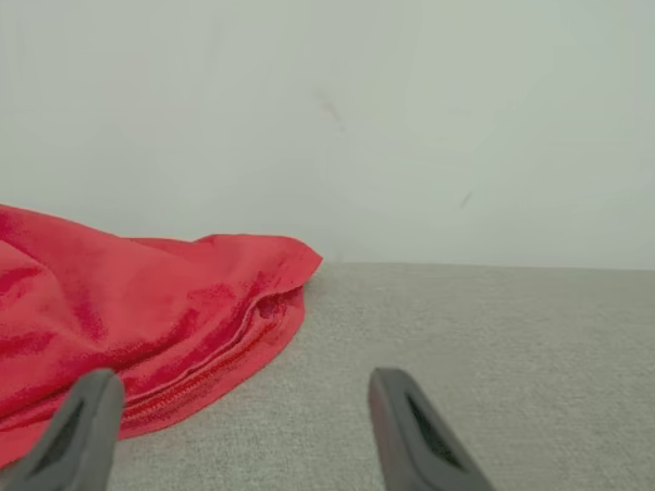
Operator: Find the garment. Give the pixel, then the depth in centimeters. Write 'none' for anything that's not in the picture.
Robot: (54, 300), 25 centimetres
